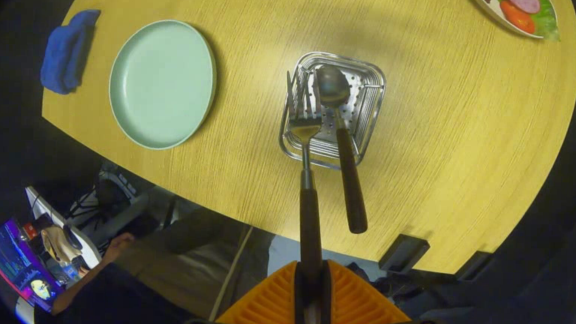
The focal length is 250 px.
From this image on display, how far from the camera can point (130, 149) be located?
36.7cm

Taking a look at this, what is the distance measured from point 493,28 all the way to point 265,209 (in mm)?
454

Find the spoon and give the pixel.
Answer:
(343, 143)

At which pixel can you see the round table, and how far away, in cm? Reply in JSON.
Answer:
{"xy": [466, 151], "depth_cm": 26.5}

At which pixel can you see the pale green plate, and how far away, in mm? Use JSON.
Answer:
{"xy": [163, 83], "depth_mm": 309}

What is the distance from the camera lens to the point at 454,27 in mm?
214

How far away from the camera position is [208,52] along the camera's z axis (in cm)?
26.1

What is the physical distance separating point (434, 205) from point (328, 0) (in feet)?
1.15

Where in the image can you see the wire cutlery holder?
(373, 83)

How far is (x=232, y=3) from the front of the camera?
26.2 centimetres

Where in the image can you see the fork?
[307,189]

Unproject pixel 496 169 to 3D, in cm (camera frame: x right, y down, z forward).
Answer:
(29.9, 1.0, 26.1)

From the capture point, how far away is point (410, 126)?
0.27 m

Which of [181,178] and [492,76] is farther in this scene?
[181,178]

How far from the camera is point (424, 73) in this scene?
247 mm

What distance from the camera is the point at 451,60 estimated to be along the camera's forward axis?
0.23 meters

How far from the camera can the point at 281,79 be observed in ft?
0.94

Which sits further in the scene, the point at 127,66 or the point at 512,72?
the point at 127,66

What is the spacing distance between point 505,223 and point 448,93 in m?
0.28

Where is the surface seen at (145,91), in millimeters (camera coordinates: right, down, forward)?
(-219, -123, 317)

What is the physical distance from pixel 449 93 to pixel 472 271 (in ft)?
1.22

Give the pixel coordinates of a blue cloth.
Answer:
[67, 51]
